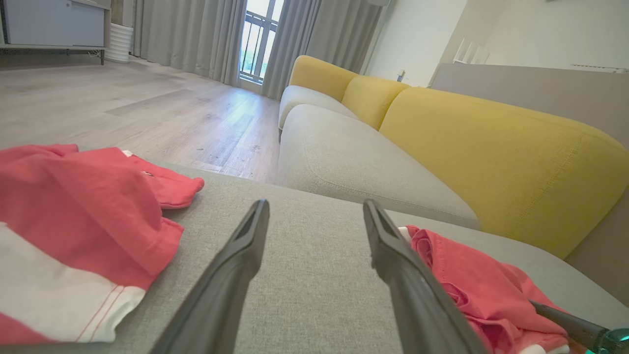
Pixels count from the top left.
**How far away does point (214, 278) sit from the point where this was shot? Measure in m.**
0.07 metres

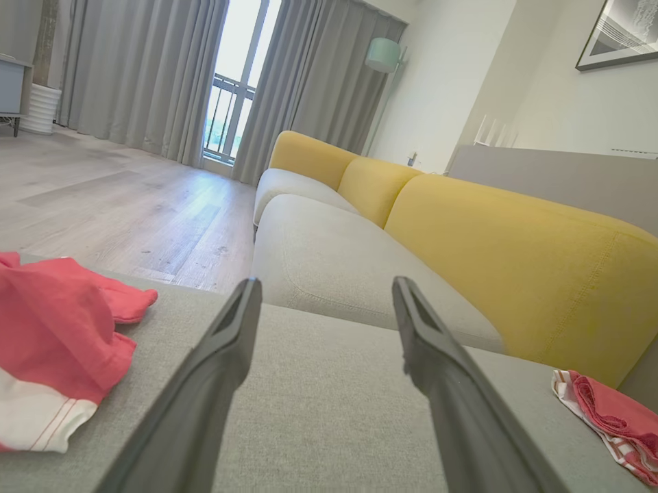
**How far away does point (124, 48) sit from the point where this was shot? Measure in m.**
3.15 metres

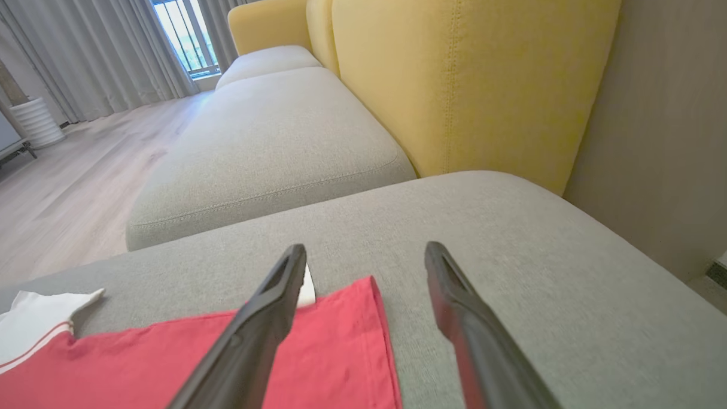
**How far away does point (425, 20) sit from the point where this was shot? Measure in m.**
0.47 metres

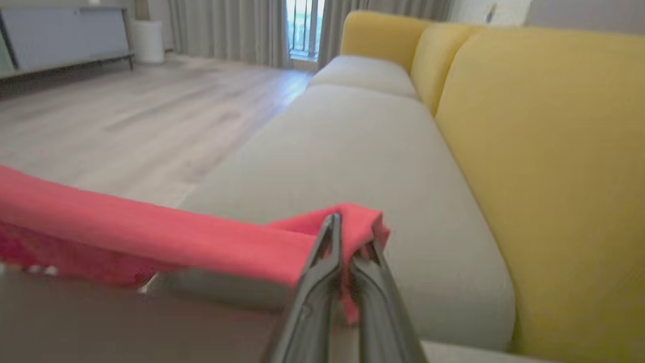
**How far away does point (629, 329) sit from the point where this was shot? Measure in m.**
0.29 metres

